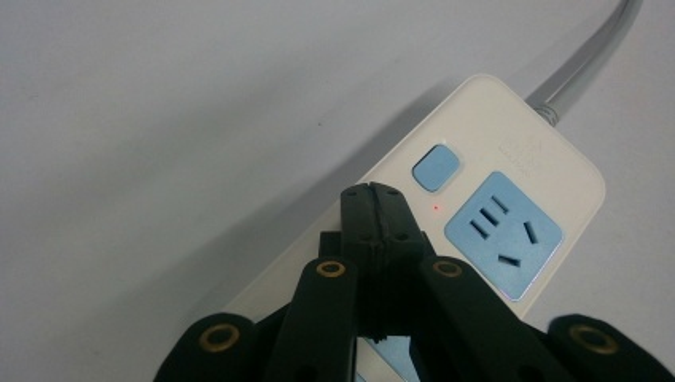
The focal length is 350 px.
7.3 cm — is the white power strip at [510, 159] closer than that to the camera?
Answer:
nope
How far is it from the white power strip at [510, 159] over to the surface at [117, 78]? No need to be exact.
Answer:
It comes to 16 cm.
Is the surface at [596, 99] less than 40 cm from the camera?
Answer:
yep
